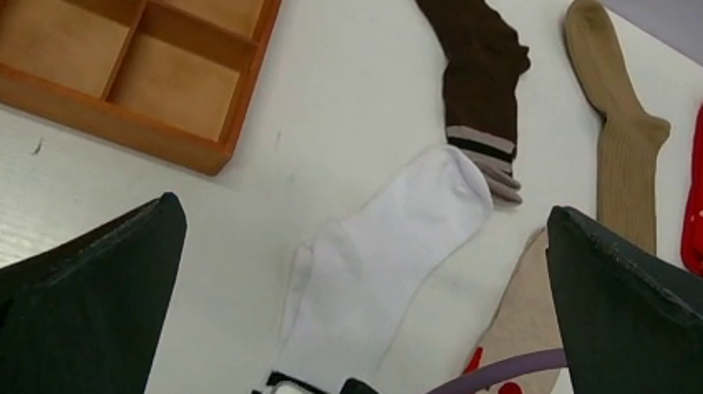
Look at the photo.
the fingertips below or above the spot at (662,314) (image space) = Above.
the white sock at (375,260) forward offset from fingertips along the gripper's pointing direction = 16.8 centimeters.
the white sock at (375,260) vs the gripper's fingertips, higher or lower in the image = Lower.
